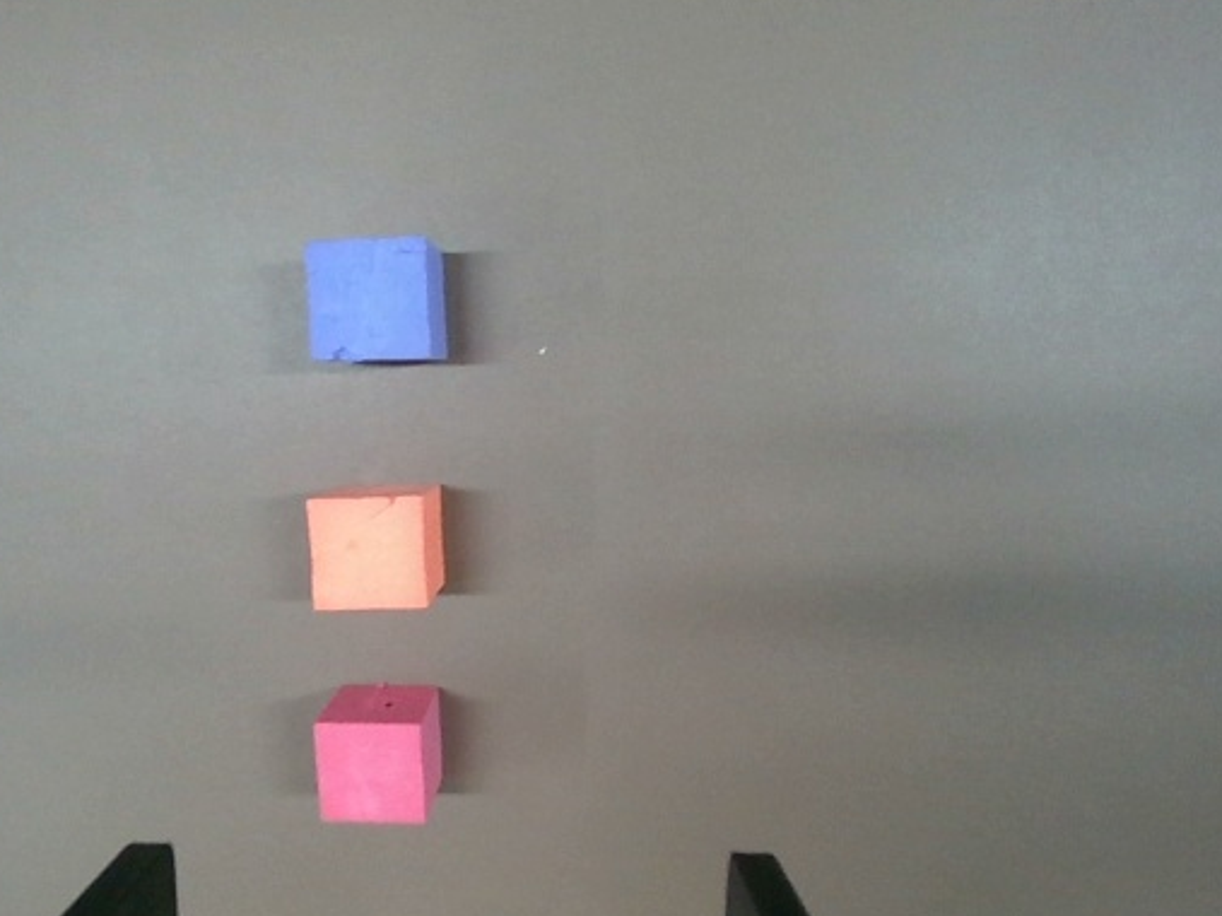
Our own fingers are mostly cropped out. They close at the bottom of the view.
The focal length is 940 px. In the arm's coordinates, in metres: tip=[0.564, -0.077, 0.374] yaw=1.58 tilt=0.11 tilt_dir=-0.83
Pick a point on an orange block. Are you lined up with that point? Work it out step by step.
Orange block: pixel (377, 541)
Spot straight below the gripper: (546, 554)
Error right in the picture ≈ -0.085 m
Error up in the picture ≈ 0.017 m
Picture right, in the arm's axes = (cos(yaw), sin(yaw)) = (cos(1.58), sin(1.58)) = (-0.009, 1.000)
Picture up, in the arm's axes = (-sin(yaw), cos(yaw)) = (-1.000, -0.009)
Move = error right * picture right + error up * picture up = -0.085 * (-0.009, 1.000) + 0.017 * (-1.000, -0.009) = (-0.016, -0.085) m
New position = tip + move = (0.564, -0.077) + (-0.016, -0.085) = (0.548, -0.162) m
Distance to move = sqrt((-0.016)^2 + (-0.085)^2) = 0.086 m
Lined up (within 0.02 m)? 0.086 >= 0.02, so no
